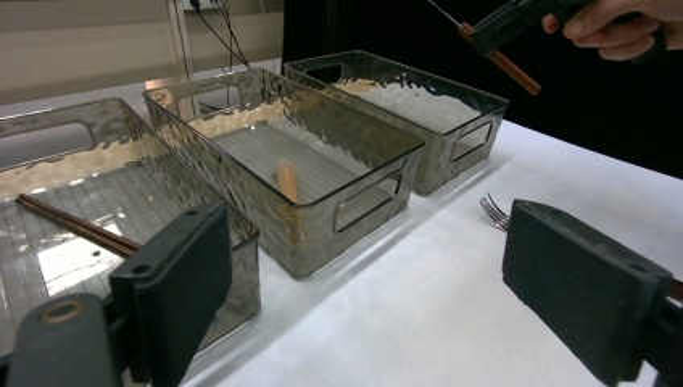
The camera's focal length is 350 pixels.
<question>How far from the camera would you say pixel (659, 360) is (mm)? Answer in JSON.</question>
<answer>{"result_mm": 61}</answer>
<question>What distance separates pixel (149, 20) from the camera (mm)? Answer in JSON.</question>
<answer>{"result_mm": 1260}</answer>
<question>How far do you reckon pixel (492, 307) is from pixel (659, 360) (mm)? Answer in JSON.</question>
<answer>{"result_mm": 223}</answer>
<question>Say the depth of pixel (274, 286). Report lengths in mm. Answer in JSON.</question>
<answer>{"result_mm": 270}</answer>
<question>Say which is nearer to the lens: pixel (492, 307) or pixel (342, 49). Answer in JSON.</question>
<answer>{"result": "pixel (492, 307)"}</answer>
<question>For pixel (529, 347) and pixel (421, 231), whose distance to the camera is larger? Answer in JSON.</question>
<answer>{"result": "pixel (421, 231)"}</answer>
